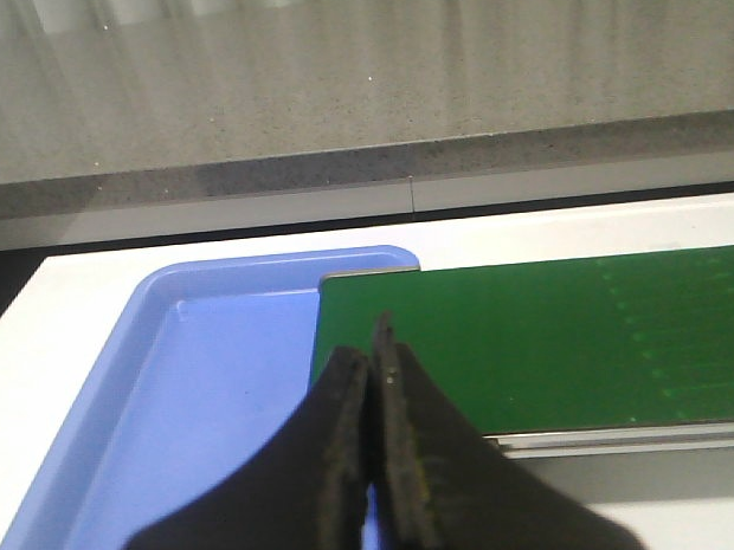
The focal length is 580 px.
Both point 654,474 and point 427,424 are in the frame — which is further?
point 654,474

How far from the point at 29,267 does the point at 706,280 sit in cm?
65.9

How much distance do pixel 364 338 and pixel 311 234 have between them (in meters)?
0.257

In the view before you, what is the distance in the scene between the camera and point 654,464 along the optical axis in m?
0.365

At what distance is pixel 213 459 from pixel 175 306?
189mm

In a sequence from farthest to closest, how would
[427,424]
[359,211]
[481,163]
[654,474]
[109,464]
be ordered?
[359,211]
[481,163]
[109,464]
[654,474]
[427,424]

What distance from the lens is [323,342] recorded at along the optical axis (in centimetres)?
39.8

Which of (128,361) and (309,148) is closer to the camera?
(128,361)

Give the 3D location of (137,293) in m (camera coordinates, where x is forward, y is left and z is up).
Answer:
(0.533, 0.208, -0.017)

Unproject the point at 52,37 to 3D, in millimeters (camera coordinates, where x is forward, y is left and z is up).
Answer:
(1097, 598, 453)

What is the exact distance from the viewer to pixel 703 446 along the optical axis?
319 millimetres

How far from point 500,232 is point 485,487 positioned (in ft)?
1.768

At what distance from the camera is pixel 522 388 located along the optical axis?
0.344 m

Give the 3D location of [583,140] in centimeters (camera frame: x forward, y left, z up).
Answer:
(56.2, -21.0, 13.1)

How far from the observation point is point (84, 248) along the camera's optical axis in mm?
660

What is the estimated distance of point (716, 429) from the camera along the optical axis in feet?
1.023

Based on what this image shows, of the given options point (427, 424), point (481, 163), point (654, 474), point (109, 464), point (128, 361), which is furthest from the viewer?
point (481, 163)

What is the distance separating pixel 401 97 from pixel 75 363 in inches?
16.93

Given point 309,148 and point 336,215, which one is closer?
point 309,148

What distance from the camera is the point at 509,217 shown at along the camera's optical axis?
0.611 meters

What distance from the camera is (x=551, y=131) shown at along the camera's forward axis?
557mm

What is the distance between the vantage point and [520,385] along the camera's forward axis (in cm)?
34.6

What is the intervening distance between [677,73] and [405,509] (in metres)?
0.671
